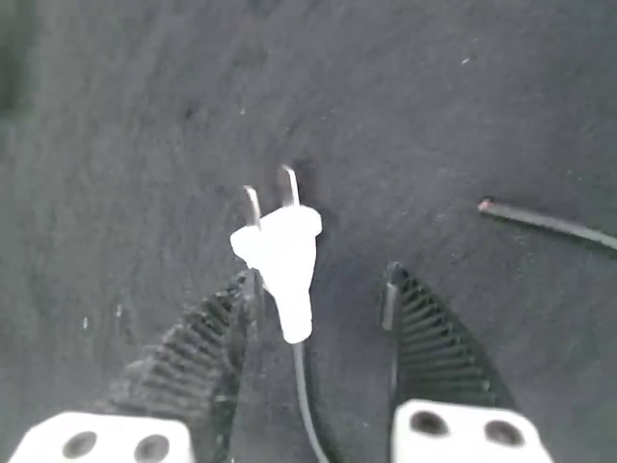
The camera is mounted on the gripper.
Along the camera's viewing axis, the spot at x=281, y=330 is 5.3 inches out.
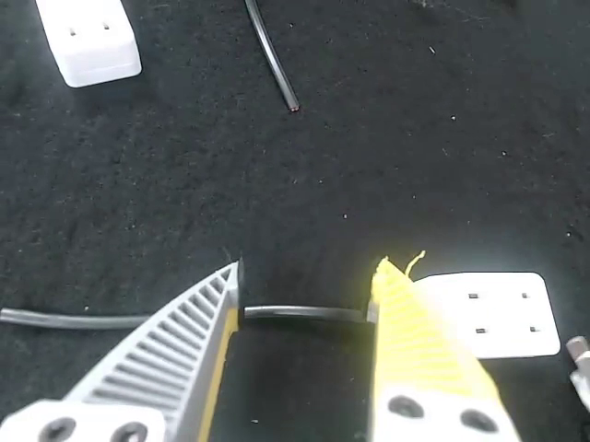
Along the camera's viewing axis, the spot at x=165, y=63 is 7.3 inches out.
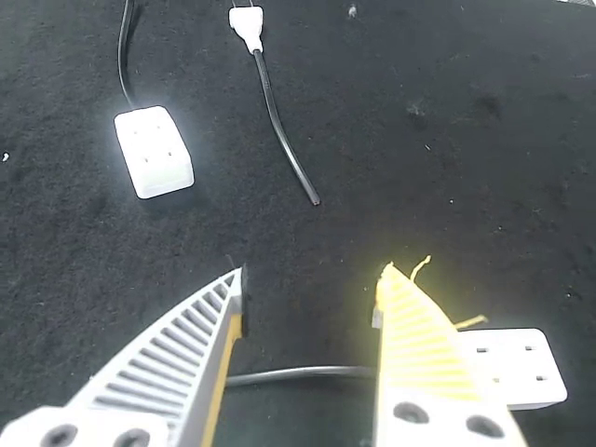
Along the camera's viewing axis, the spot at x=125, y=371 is 3.5 inches out.
